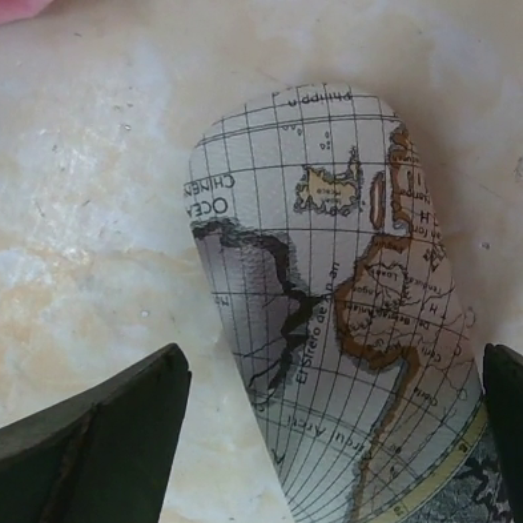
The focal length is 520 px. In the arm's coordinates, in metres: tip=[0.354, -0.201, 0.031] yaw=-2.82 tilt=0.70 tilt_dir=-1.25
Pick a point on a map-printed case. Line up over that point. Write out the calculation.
Map-printed case: pixel (337, 341)
Where the gripper would land: (333, 355)
Error right in the image: about 0.002 m
Error up in the image: about 0.011 m
Image right, in the arm's axes = (cos(yaw), sin(yaw)) = (cos(-2.82), sin(-2.82)) = (-0.949, -0.316)
Image up, in the arm's axes = (-sin(yaw), cos(yaw)) = (0.316, -0.949)
Move = error right * image right + error up * image up = 0.002 * (-0.949, -0.316) + 0.011 * (0.316, -0.949) = (0.002, -0.011) m
New position = tip + move = (0.354, -0.201) + (0.002, -0.011) = (0.356, -0.212) m
Length of the move = sqrt(0.002^2 + (-0.011)^2) = 0.011 m
Lined up before moving (within 0.02 m)? 0.011 < 0.02, so yes
